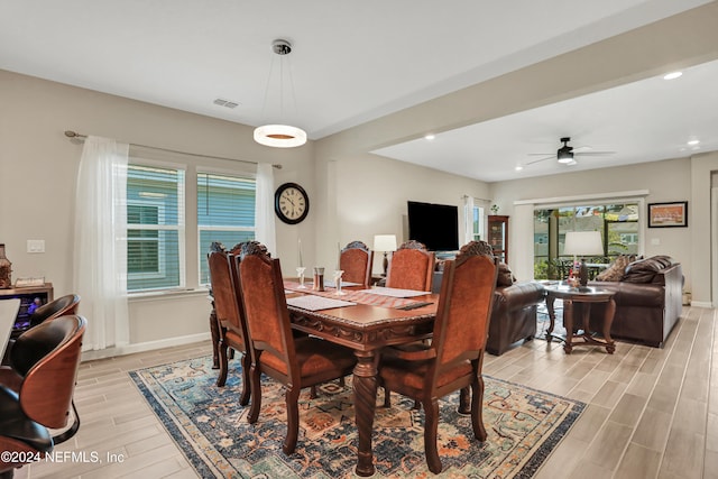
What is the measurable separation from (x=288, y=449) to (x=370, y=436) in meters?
0.49

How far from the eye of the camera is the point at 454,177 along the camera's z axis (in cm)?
801

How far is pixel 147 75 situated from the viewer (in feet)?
10.7

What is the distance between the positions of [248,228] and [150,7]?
8.95 feet

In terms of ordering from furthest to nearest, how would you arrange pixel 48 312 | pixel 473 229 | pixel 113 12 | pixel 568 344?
pixel 473 229
pixel 568 344
pixel 113 12
pixel 48 312

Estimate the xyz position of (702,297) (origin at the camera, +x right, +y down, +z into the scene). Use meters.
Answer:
(5.91, 1.00, 6.24)

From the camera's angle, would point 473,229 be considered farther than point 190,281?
Yes

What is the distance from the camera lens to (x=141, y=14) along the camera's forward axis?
2395mm

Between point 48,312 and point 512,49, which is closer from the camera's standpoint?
point 48,312

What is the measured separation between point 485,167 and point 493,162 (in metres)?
0.50

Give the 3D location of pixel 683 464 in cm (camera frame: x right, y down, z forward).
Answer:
(171, 119, 191)

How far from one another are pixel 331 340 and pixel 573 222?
8100mm

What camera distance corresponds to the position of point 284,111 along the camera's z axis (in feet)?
13.8

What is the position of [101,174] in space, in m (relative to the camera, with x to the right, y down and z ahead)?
(-2.51, -0.63, 3.54)

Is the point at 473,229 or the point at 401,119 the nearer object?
the point at 401,119

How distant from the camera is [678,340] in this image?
424cm

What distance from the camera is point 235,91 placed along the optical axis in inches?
143

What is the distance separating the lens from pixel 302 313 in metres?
2.11

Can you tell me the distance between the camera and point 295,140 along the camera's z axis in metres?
3.13

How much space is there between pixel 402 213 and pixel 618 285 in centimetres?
351

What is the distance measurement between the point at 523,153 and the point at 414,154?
5.97ft

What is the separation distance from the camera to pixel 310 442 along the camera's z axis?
2.12 m

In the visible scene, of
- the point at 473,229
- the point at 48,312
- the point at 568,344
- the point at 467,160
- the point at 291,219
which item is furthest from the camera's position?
the point at 473,229
